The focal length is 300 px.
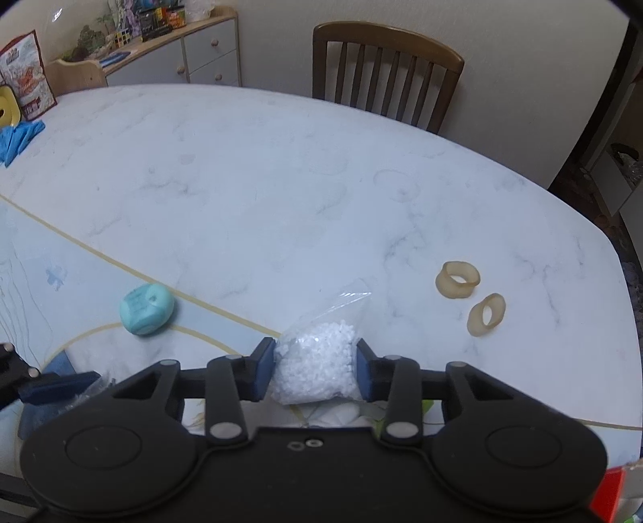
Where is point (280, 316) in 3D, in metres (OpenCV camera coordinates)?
(-0.022, 0.026, 0.189)

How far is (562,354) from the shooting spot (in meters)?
0.180

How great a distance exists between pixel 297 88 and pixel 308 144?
853mm

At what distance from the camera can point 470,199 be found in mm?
263

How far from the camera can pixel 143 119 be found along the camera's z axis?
0.322 meters

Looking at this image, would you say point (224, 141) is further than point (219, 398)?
Yes

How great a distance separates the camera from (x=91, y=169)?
0.266 metres

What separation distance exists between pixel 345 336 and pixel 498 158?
1.103 meters

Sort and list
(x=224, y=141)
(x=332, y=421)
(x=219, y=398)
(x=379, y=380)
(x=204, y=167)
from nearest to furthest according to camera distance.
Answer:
(x=219, y=398) < (x=379, y=380) < (x=332, y=421) < (x=204, y=167) < (x=224, y=141)

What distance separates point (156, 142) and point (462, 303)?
1.162ft

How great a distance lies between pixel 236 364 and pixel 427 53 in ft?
3.007

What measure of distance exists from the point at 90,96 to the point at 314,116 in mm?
506

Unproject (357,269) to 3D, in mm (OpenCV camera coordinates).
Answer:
(29, -4, 211)

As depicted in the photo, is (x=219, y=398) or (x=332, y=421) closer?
(x=219, y=398)

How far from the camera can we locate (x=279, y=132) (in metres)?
0.299

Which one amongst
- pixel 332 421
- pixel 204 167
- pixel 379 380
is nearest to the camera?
pixel 379 380

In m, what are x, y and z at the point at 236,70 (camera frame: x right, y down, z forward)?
(-0.294, -0.760, 0.895)

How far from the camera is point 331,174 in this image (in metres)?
0.264

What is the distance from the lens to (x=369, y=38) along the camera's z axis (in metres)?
0.658

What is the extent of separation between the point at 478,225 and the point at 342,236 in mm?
131

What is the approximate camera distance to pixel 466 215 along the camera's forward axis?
0.251m

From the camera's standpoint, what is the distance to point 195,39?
627 millimetres

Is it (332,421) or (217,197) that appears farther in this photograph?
(217,197)
